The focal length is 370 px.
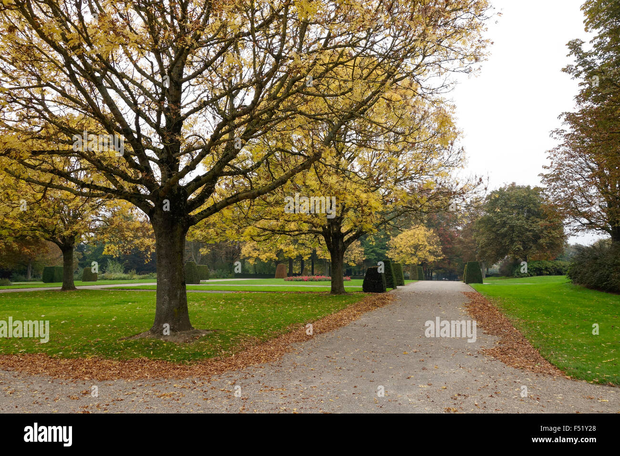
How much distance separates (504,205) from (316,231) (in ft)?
119

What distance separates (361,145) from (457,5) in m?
3.45

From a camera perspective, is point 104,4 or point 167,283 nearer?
point 104,4

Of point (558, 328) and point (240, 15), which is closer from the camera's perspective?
point (240, 15)

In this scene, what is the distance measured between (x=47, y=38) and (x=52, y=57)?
1265mm

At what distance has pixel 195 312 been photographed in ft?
45.3

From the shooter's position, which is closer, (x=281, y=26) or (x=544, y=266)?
(x=281, y=26)

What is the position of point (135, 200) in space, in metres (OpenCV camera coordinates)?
(-4.29, -0.68, 9.19)

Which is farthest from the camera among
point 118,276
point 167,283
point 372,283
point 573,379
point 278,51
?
point 118,276

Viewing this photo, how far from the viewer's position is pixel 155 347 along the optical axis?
852 centimetres

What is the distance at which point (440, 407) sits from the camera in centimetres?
517

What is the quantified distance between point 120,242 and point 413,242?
107 feet

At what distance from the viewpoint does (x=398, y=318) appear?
528 inches

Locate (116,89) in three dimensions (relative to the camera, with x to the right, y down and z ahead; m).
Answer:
(-4.42, -3.16, 8.52)

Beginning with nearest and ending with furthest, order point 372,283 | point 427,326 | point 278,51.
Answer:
point 278,51
point 427,326
point 372,283

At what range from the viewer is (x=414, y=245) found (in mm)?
46531

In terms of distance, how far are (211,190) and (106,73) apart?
342 centimetres

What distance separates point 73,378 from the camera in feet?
22.0

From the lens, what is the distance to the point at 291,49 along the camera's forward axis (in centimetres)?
805

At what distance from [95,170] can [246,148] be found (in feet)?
18.5

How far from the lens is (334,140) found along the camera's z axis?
957 cm

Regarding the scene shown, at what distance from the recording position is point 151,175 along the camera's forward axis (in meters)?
9.13

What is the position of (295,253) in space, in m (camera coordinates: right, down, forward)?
(-0.79, 1.39, 20.36)
